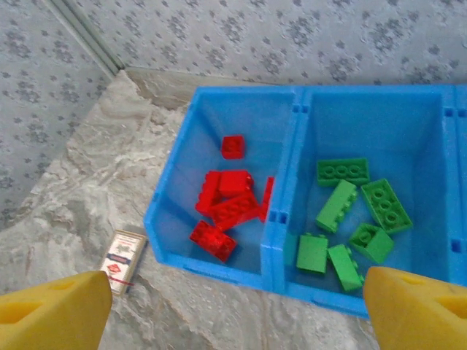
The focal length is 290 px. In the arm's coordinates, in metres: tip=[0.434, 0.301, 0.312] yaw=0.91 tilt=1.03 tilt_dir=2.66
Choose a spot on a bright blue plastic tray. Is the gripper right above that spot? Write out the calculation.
Bright blue plastic tray: pixel (286, 157)
Where the gripper would land: (309, 332)
Offset right in the picture ≈ 0.010 m (measured in the arm's xy plane; from this camera angle, the point appears left of the landing spot)
Offset up in the picture ≈ 0.162 m
Picture right, in the arm's axes = (cos(yaw), sin(yaw)) = (cos(0.91), sin(0.91)) = (0.614, 0.790)
Picture up, in the arm's axes = (-sin(yaw), cos(yaw)) = (-0.790, 0.614)
Move = offset right · picture right + offset up · picture up = 0.010 · (0.614, 0.790) + 0.162 · (-0.790, 0.614) = (-0.122, 0.107) m
New position = tip + move = (0.434, 0.301) + (-0.122, 0.107) = (0.312, 0.408) m
Distance to move = √((-0.122)² + 0.107²) = 0.162 m
Lined up (within 0.02 m)? 0.162 ≥ 0.02, so no
